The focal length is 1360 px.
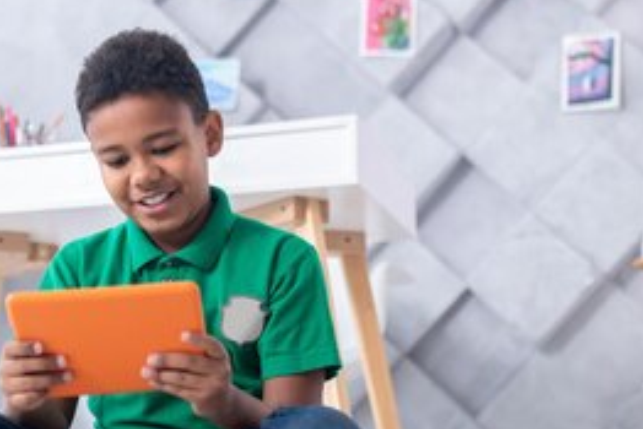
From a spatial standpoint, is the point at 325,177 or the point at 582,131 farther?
the point at 582,131

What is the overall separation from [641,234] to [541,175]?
217mm

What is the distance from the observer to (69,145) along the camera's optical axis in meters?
1.87

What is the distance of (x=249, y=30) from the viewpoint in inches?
114

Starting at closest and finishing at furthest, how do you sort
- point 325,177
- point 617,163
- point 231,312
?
point 231,312 → point 325,177 → point 617,163

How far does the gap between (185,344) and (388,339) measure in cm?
160

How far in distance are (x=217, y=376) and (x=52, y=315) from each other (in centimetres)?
15

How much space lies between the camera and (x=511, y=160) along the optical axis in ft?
8.91

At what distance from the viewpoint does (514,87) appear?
273 cm

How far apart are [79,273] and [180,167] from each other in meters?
0.17

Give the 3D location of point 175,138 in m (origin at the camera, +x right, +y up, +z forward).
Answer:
(-0.14, 0.07, 1.32)

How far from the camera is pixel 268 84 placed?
2.85 m

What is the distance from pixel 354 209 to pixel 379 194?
44 millimetres

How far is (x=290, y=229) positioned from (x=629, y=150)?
108 cm

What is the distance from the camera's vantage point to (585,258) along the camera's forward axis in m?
2.64

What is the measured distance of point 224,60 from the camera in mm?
2872

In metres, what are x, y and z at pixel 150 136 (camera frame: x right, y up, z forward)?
(-0.16, 0.08, 1.31)

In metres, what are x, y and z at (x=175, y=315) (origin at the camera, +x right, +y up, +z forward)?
(-0.12, -0.08, 1.11)

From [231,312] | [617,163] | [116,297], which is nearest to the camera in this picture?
[116,297]

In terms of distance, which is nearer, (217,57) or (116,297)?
(116,297)

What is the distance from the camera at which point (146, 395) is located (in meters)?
1.32

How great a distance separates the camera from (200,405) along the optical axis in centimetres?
116
